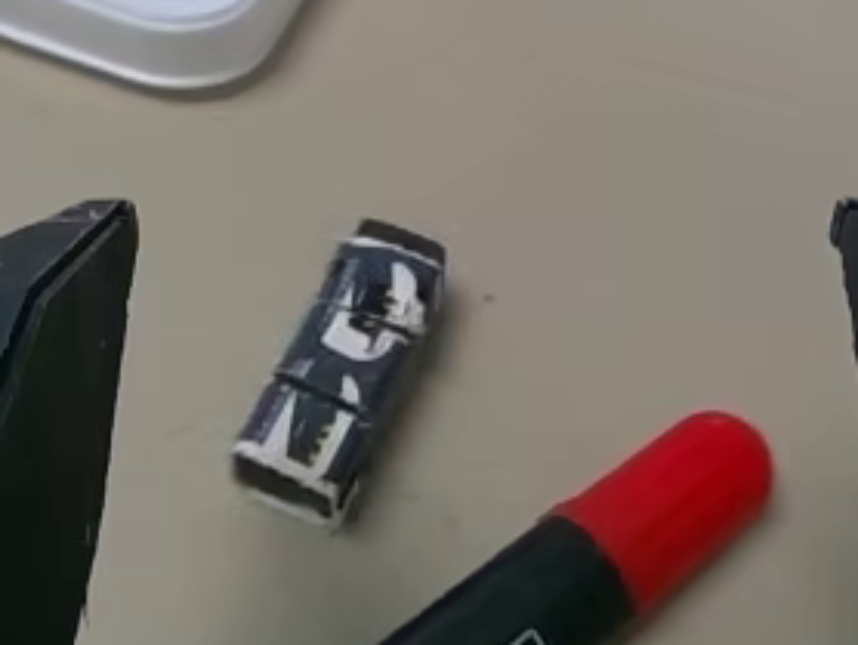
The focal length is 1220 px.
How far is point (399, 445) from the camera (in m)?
0.18
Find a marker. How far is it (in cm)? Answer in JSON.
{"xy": [501, 640], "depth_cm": 15.4}
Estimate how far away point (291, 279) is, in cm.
19.8
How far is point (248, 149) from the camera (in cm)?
21.4
